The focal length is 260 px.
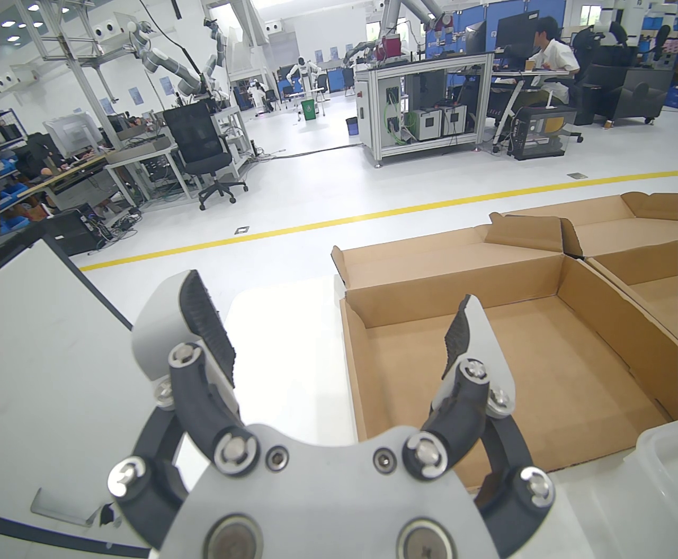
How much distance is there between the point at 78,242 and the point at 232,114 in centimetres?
249.8

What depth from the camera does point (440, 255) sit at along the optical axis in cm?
44.1

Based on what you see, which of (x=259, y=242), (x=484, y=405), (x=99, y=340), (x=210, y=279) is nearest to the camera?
(x=484, y=405)

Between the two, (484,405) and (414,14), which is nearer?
(484,405)

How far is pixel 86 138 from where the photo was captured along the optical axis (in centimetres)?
297.3

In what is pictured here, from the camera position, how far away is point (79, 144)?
290.9cm

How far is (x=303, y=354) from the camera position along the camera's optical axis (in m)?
0.37

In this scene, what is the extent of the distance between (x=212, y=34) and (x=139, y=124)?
1642 mm

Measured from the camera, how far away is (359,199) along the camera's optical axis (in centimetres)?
234.3

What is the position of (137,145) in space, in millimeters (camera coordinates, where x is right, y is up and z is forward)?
(-2404, 1725, 3016)

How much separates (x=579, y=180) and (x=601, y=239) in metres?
2.48

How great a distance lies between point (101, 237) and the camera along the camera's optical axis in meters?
2.68

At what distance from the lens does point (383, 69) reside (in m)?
2.34

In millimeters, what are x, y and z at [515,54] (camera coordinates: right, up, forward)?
(1764, 2183, 2189)

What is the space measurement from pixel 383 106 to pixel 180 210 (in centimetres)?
256.8

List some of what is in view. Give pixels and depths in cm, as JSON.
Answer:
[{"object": "equipment rack", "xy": [424, 113], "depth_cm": 260.7}, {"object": "green bin", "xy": [309, 111], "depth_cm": 549.5}, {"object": "black office chair", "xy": [205, 147], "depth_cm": 273.6}]

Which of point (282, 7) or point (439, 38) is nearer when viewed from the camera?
point (439, 38)

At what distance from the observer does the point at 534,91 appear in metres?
2.39
